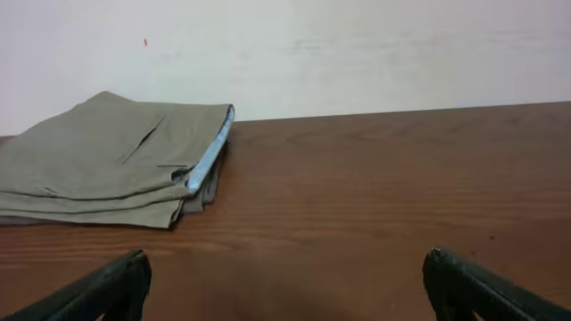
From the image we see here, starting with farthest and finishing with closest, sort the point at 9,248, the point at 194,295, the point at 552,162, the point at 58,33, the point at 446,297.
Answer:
the point at 58,33 > the point at 552,162 > the point at 9,248 > the point at 194,295 > the point at 446,297

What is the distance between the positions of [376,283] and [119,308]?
247 millimetres

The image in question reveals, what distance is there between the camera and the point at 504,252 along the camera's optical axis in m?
0.302

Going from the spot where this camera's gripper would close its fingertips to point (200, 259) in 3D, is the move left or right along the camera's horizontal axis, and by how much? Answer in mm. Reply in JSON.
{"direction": "left", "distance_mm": 93}

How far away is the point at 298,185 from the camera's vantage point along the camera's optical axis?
0.416 meters

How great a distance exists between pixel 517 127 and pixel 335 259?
19.47 inches

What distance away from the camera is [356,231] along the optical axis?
0.337 metres

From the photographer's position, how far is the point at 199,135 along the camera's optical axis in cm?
44.5

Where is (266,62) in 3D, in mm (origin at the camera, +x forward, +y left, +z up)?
(553, 41, 188)

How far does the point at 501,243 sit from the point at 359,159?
0.713 ft

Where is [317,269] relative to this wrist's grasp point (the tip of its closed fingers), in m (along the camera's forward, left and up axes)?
(0.197, -0.031, -0.076)

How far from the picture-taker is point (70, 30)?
0.504m

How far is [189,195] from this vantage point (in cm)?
35.6

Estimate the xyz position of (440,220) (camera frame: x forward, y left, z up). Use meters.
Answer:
(0.346, -0.183, -0.072)

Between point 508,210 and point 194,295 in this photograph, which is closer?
point 194,295

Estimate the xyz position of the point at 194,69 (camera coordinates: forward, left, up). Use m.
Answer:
(0.550, 0.179, 0.175)

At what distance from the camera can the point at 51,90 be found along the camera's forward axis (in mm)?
553

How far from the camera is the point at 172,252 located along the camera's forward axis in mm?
318

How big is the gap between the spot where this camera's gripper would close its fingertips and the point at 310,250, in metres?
0.230

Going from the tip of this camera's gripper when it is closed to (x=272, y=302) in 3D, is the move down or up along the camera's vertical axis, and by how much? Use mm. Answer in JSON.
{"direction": "down", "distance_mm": 96}

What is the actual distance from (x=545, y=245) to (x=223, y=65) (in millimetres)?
541

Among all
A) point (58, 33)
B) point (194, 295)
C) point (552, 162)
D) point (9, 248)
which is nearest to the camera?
point (194, 295)

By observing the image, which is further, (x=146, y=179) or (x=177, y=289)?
(x=146, y=179)

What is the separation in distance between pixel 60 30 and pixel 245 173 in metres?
0.420

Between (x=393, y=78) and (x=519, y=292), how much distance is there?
1.910 ft

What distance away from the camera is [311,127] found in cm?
57.8

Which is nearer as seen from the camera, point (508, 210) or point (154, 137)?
point (508, 210)
